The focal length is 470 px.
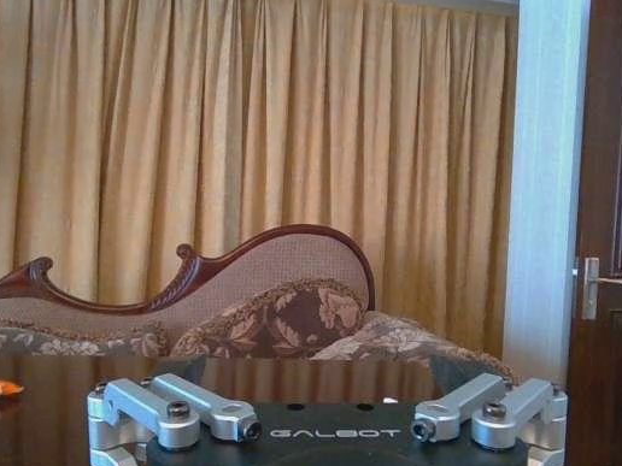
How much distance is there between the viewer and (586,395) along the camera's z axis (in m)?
1.797

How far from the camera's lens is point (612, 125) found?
5.940 ft

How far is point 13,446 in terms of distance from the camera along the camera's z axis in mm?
433

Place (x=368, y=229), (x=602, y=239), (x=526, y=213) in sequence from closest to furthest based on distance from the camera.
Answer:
(x=602, y=239) < (x=526, y=213) < (x=368, y=229)

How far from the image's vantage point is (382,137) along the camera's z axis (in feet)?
8.658

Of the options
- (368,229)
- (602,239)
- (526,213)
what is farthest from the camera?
(368,229)

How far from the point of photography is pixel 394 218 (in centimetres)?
265.3

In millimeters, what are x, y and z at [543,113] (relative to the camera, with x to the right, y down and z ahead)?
(1021, -524, 2123)

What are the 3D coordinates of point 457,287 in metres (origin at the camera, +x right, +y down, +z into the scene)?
(0.842, 0.315, 2.733)

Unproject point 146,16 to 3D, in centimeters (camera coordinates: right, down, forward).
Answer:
(-84.2, -111.0, 242.3)

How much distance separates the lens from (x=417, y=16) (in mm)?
2710

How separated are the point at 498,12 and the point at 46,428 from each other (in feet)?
9.972

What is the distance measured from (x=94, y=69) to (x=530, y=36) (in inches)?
83.13

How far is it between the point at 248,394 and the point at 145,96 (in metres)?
2.161

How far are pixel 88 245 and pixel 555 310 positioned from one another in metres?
2.164

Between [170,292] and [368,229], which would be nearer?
[170,292]

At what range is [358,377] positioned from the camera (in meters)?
0.721

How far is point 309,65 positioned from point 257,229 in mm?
935

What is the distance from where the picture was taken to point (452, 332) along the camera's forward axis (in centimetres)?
268.4

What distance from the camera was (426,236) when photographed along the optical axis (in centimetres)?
270.0

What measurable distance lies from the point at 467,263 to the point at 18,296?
7.434ft

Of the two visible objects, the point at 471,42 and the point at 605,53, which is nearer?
the point at 605,53
